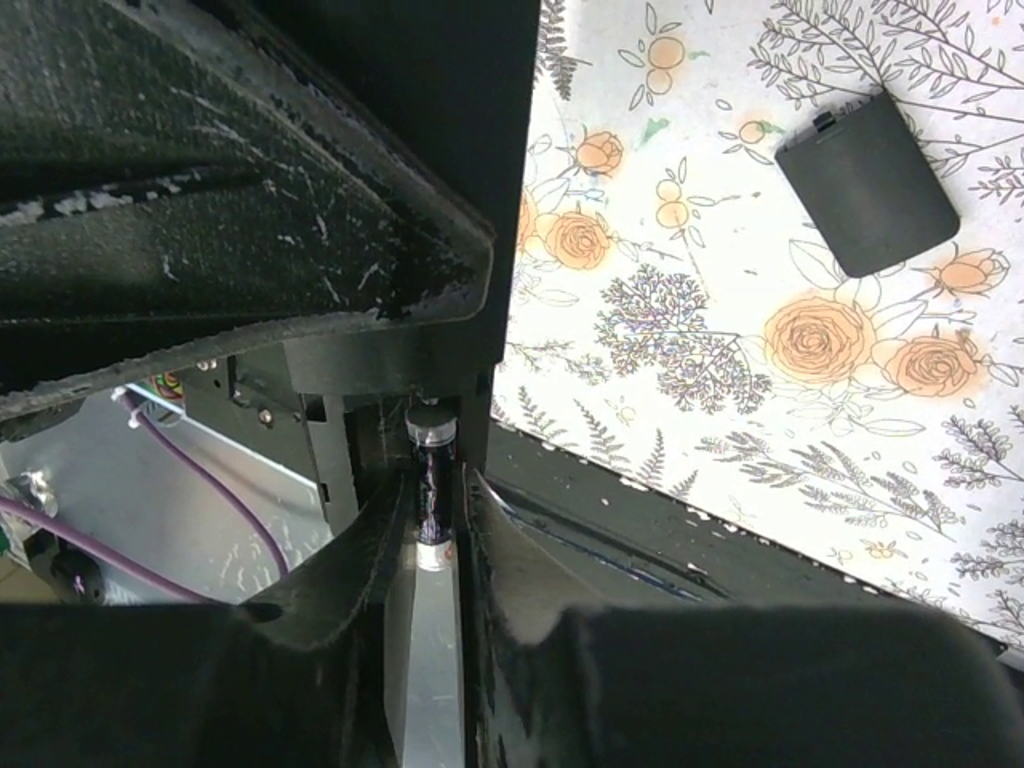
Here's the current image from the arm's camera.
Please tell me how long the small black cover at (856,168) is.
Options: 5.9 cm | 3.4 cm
5.9 cm
